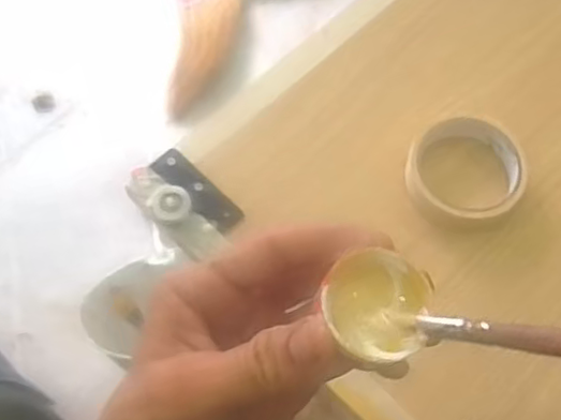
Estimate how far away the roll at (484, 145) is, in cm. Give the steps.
Opposite edges: (405, 170), (525, 170)
Real span ≈ 9.4 cm
Apparent span = 525 − 405 = 120 px
Focal length ≈ 700 px
Distance = focal length × real span ÷ apparent span = 700 × 9.4 ÷ 120 = 54.8 cm
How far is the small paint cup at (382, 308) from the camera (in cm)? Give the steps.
Opposite edges: (375, 247), (375, 368)
Real span ≈ 4.2 cm
Apparent span = 368 − 247 = 121 px
Distance = focal length × real span ÷ apparent span = 700 × 4.2 ÷ 121 = 24.3 cm
